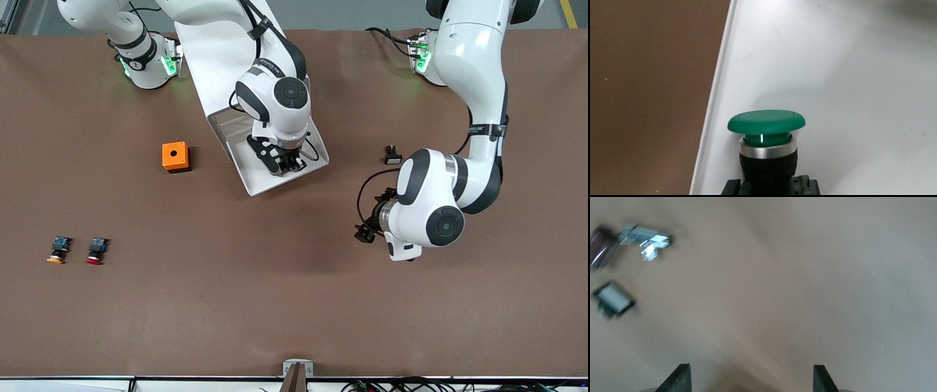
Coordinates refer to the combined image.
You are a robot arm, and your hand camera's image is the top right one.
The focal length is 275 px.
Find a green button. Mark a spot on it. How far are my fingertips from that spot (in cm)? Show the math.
Where the fingertips would meet: at (771, 194), depth: about 16.4 cm
Green button: at (766, 123), depth: about 12.7 cm
Ahead = object depth - fingertip depth = 12.7 - 16.4 = -3.7 cm
Right of the fingertips: about 0.0 cm
Down from the fingertips: about -4.6 cm
Straight-line distance = sqrt(ahead^2 + right^2 + down^2) = sqrt((-3.7)^2 + 0.0^2 + (-4.6)^2) = 5.9 cm
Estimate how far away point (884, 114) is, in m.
0.179
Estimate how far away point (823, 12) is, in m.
0.170
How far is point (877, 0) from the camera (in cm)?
17.3
